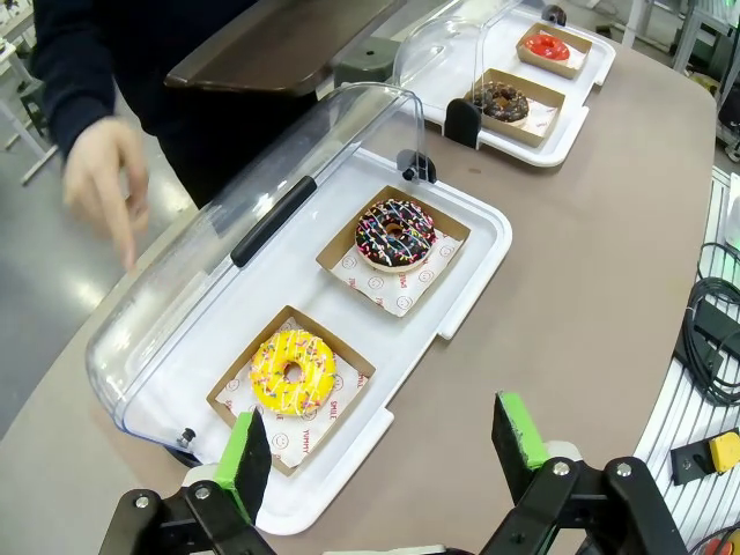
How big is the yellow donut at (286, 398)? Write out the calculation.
Actual span: about 8.9 cm
Edges: (292, 331), (292, 414)
Apparent span = 414 - 331 = 83 px
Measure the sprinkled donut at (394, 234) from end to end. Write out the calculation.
Actual span: about 9.2 cm
Edges: (372, 266), (417, 205)
Apparent span = sqrt((417 - 372)^2 + (266 - 205)^2) = 76 px
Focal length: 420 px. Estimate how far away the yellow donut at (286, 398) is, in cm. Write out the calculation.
Depth = focal length * actual span / apparent span = 420 * 8.9 / 83 = 45.0 cm
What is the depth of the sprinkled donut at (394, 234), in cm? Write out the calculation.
Depth = focal length * actual span / apparent span = 420 * 9.2 / 76 = 50.8 cm
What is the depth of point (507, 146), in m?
0.554
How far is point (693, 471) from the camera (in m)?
0.450
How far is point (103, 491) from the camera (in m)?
1.221
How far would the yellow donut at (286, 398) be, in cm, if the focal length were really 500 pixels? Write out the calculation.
Depth = focal length * actual span / apparent span = 500 * 8.9 / 83 = 53.6 cm
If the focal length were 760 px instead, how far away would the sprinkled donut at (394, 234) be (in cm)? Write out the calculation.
Depth = focal length * actual span / apparent span = 760 * 9.2 / 76 = 92.0 cm
